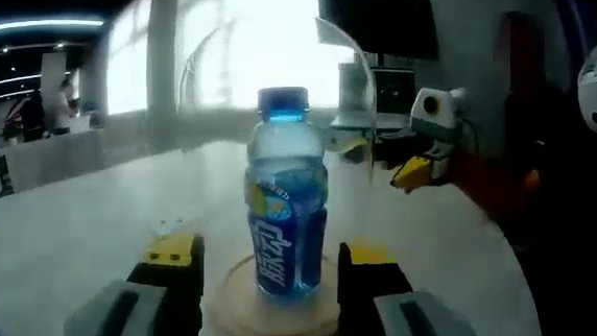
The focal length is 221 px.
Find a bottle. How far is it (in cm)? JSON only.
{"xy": [288, 201], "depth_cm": 15.6}
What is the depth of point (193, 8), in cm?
177.4
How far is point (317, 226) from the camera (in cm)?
17.2
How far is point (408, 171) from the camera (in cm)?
17.6
